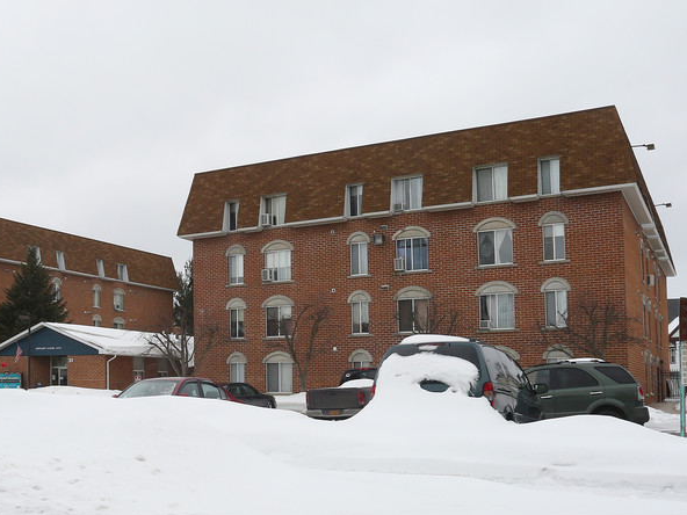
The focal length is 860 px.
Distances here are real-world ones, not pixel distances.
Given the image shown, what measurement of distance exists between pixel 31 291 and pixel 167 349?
14378mm

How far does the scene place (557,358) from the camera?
3514 centimetres

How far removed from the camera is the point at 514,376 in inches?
573

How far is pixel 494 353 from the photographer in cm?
1421

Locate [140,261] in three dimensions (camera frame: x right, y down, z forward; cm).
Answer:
(-1742, 36, 7247)

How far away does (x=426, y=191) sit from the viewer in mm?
37847

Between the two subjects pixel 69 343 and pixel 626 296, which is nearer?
pixel 626 296

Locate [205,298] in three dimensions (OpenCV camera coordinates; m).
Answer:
(-6.85, 2.05, 42.24)

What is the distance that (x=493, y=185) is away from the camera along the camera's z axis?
37.0 m

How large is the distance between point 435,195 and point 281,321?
29.8ft

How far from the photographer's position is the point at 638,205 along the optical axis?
37.0 meters

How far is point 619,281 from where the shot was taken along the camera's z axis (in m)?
34.2

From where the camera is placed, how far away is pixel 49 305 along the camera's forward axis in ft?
176

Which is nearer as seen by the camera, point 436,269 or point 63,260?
point 436,269

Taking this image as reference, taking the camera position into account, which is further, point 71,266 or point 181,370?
point 71,266

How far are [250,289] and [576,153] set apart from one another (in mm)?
15908

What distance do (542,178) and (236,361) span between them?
16.4 meters

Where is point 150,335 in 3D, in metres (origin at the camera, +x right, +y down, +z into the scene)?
(-11.26, 4.58, 49.16)

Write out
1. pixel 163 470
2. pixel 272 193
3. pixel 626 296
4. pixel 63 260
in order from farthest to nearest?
pixel 63 260, pixel 272 193, pixel 626 296, pixel 163 470

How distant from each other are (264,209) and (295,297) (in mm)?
4591

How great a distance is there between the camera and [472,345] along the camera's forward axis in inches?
519

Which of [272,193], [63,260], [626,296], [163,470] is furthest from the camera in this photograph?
[63,260]

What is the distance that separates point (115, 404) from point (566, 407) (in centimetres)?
1345
